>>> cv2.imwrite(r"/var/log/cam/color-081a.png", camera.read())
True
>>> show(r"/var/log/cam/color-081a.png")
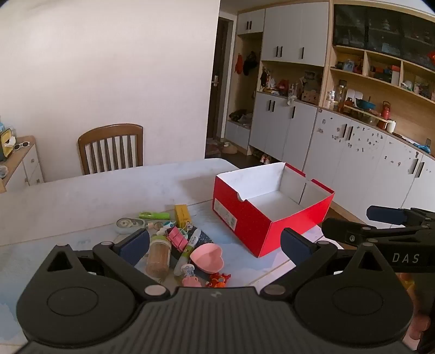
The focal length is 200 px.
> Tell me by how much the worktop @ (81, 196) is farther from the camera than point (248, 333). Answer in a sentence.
Along the optical axis, the worktop @ (81, 196) lies beyond point (248, 333) by 50.5 cm.
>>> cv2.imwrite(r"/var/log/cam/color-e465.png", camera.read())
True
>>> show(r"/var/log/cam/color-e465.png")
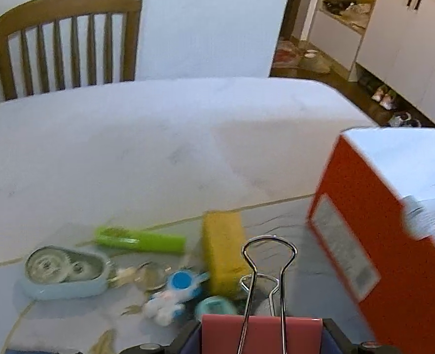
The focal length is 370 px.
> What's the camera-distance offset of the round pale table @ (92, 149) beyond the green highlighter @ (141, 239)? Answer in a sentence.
Subtracting the depth of the green highlighter @ (141, 239) from that of the round pale table @ (92, 149) gives 11.0 cm.
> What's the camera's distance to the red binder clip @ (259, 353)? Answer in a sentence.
The scene depth at the red binder clip @ (259, 353) is 12.1 cm.
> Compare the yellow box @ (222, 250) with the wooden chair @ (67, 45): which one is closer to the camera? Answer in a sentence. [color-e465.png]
In the depth comparison of the yellow box @ (222, 250) and the wooden chair @ (67, 45), the closer one is the yellow box.
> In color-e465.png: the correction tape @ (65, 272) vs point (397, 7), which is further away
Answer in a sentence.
Between the correction tape @ (65, 272) and point (397, 7), the more distant from the lens is point (397, 7).
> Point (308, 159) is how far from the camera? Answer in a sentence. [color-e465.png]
Point (308, 159) is at a depth of 45.5 cm.
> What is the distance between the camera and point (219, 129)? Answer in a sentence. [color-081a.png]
Along the camera's viewing axis, point (219, 129) is 339.6 cm out.
